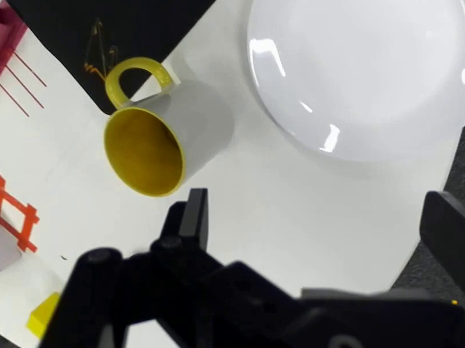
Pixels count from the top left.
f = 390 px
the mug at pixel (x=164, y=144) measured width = 0.112 m
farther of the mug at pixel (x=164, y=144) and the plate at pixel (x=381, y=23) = the mug
